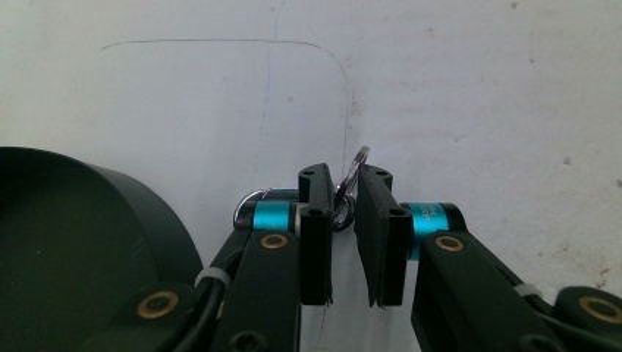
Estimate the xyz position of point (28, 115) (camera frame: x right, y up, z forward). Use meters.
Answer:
(-0.147, 0.032, 0.164)

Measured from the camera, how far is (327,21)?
0.146 metres

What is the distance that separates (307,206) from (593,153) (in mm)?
110

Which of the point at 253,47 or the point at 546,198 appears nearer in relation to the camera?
the point at 546,198

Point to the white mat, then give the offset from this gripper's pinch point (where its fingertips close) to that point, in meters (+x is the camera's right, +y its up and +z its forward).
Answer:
(476, 110), offset (0.055, 0.033, 0.011)

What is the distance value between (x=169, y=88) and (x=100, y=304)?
0.329 feet

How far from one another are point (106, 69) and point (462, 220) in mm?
178

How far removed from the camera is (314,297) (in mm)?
77

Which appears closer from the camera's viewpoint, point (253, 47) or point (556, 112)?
point (556, 112)

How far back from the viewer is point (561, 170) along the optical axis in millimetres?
115

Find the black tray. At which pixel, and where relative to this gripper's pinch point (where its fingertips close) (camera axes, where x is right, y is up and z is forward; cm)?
(79, 242), offset (-11.3, -2.2, 2.7)

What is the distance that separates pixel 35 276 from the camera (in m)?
0.141

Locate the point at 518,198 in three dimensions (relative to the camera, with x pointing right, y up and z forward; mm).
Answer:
(75, -8, 115)

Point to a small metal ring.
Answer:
(357, 163)

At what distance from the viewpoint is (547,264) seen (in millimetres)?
109

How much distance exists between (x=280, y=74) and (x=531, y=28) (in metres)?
0.106

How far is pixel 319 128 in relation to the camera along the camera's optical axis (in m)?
0.135

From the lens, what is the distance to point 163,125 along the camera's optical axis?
148 mm

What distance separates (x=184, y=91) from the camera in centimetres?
15.1

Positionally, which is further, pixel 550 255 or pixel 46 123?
pixel 46 123
